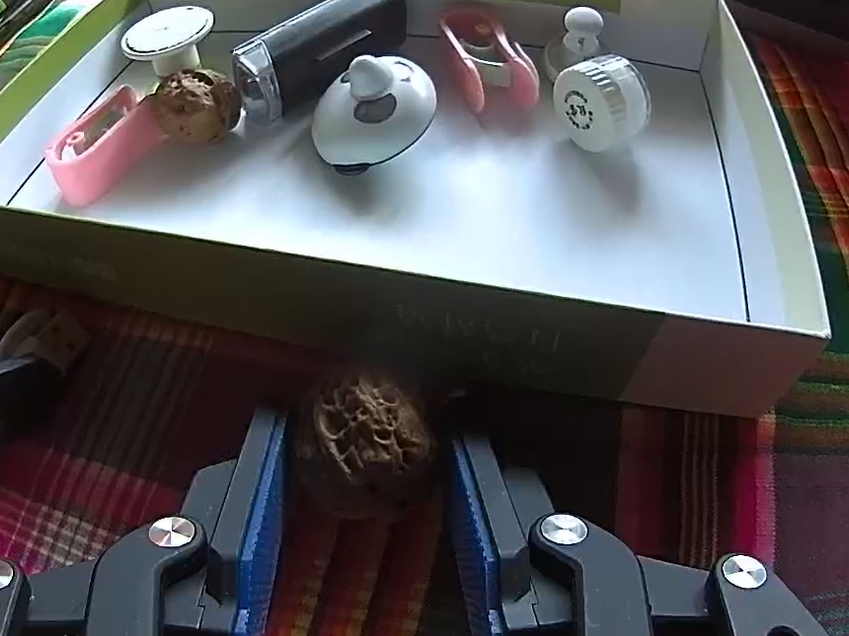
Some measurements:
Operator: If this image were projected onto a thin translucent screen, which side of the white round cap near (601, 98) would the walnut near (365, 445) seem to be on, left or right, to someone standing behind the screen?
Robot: right
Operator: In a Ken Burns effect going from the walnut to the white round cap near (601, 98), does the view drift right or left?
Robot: right
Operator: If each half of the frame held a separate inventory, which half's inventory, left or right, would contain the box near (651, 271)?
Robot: right
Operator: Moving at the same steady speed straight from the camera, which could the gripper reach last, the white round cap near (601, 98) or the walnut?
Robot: the white round cap
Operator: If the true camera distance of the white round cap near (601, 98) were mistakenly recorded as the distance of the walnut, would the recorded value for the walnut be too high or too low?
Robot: too high
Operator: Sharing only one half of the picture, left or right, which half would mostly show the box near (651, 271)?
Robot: right
